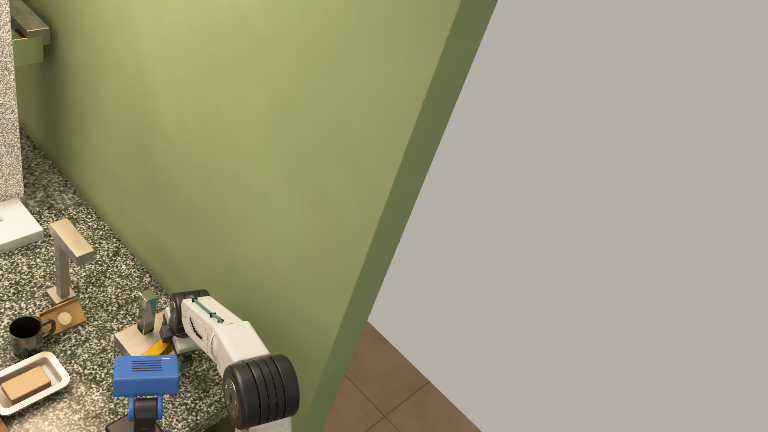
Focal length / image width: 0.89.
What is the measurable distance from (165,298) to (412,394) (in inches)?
56.72

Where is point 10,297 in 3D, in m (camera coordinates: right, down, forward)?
(-0.951, 0.208, 1.749)

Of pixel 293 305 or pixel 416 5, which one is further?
pixel 293 305

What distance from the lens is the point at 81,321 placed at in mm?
1741

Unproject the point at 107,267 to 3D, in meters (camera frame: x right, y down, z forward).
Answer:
(-0.766, 0.143, 1.903)

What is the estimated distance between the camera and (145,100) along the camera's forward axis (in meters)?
1.620

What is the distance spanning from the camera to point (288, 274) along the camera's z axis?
145.7 centimetres

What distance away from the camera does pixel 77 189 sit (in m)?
2.080

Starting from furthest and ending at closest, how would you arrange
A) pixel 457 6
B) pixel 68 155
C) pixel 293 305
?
pixel 68 155
pixel 293 305
pixel 457 6

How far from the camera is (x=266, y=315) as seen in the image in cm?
157.5

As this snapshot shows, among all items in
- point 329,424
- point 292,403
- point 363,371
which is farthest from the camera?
point 363,371

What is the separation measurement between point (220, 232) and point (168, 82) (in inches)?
13.98

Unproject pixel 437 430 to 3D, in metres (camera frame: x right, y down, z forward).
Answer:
(0.226, 0.905, 2.896)

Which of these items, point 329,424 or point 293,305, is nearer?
point 293,305

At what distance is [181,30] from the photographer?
1.421 metres

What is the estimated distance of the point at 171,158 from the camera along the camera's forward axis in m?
1.629

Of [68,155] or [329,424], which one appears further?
[329,424]

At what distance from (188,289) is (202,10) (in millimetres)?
764

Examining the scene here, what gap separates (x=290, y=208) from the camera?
4.501ft

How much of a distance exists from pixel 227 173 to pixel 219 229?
166mm

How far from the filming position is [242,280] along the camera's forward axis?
159.5 cm

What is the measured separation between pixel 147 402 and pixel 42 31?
3.871 feet

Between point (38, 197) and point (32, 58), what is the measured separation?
1.377ft
